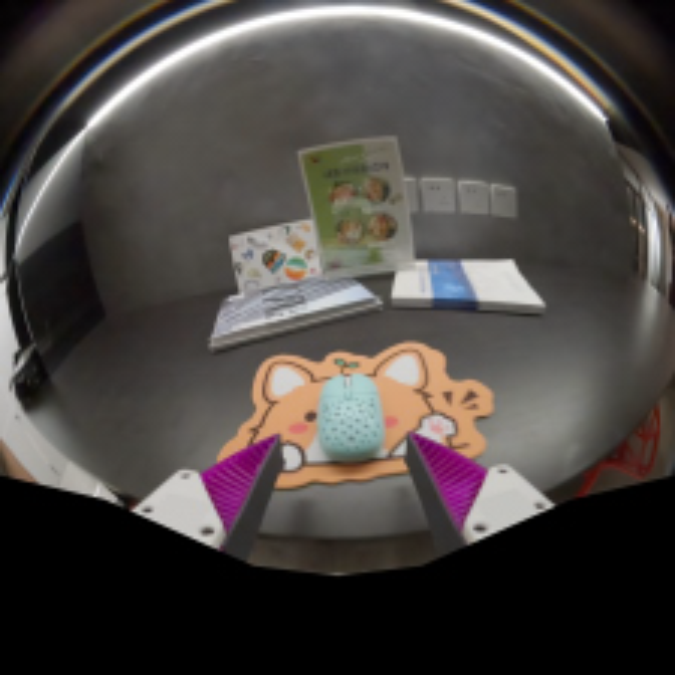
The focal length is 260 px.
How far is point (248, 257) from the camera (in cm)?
59.6
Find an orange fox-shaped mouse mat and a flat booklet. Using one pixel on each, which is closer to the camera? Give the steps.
Orange fox-shaped mouse mat: pixel (290, 414), depth ≈ 26.4 cm
Flat booklet: pixel (293, 311), depth ≈ 46.4 cm
Depths: 26.4 < 46.4
Closer: orange fox-shaped mouse mat
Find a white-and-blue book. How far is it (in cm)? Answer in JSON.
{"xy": [468, 287], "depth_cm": 44.8}
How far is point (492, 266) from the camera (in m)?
0.519
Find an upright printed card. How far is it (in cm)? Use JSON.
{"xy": [360, 209], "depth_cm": 51.9}
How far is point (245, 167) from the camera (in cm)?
52.7
